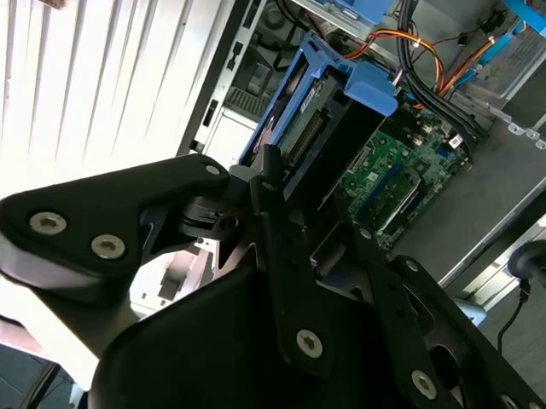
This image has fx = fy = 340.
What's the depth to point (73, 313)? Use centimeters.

about 6.5 cm

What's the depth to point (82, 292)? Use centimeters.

about 6.5 cm

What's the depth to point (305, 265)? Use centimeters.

about 8.6 cm

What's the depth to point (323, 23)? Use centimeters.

about 36.5 cm

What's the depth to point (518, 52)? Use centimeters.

about 32.4 cm

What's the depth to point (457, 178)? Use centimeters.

about 47.7 cm

